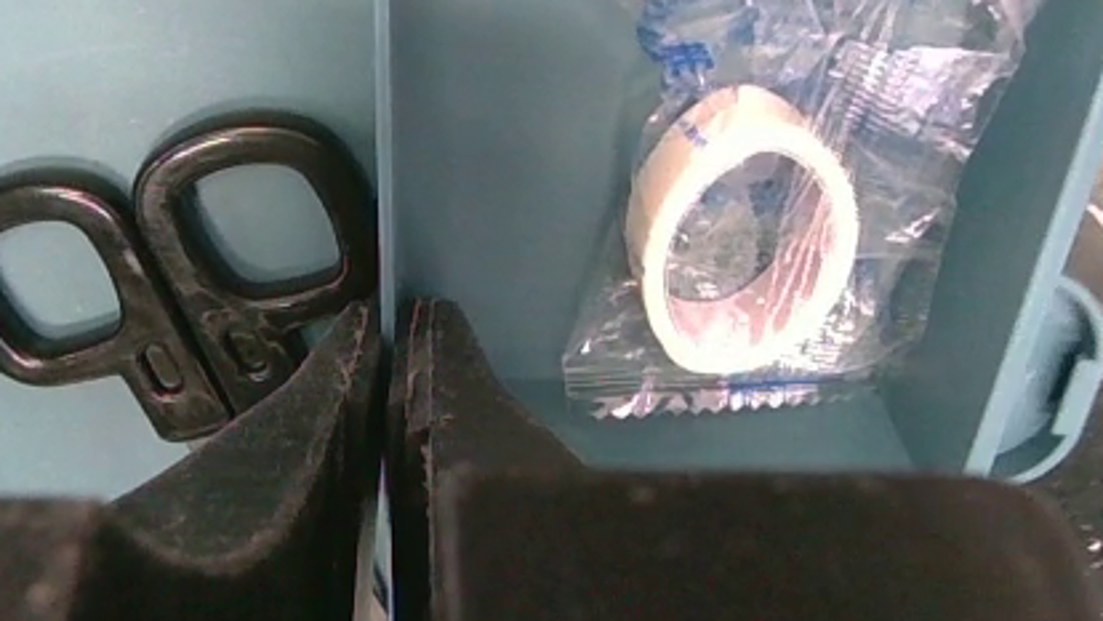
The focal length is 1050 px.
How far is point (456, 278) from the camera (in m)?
0.15
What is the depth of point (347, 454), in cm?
10.2
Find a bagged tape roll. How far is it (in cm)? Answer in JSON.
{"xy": [736, 126], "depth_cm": 12.4}
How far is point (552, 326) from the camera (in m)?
0.15
